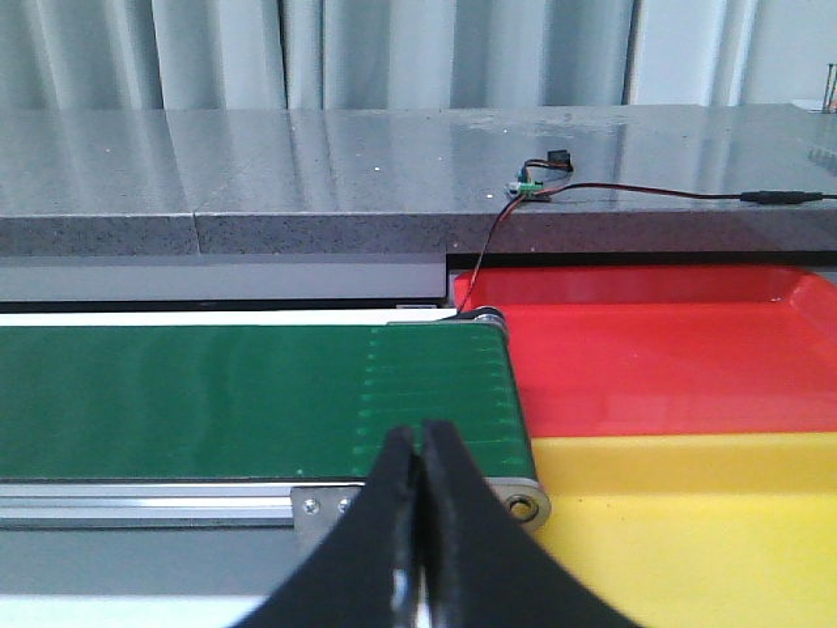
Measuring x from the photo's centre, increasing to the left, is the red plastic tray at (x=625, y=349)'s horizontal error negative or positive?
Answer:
Negative.
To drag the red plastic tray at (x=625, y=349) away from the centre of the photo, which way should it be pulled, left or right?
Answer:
Right.
